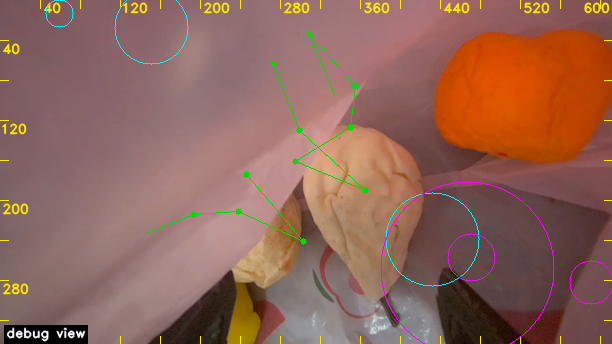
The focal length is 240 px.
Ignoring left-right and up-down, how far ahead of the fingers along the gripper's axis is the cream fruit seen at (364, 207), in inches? Ignoring sideways offset, the cream fruit seen at (364, 207) is ahead of the fingertips along the tool axis by 1.1 inches.
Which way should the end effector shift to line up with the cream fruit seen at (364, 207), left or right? Relative to the gripper, the cream fruit seen at (364, 207) is on the right.
